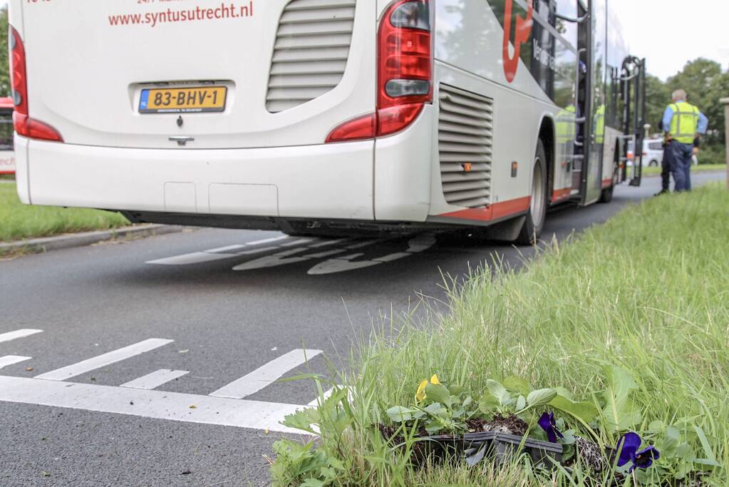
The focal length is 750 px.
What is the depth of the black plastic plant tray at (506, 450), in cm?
187.2
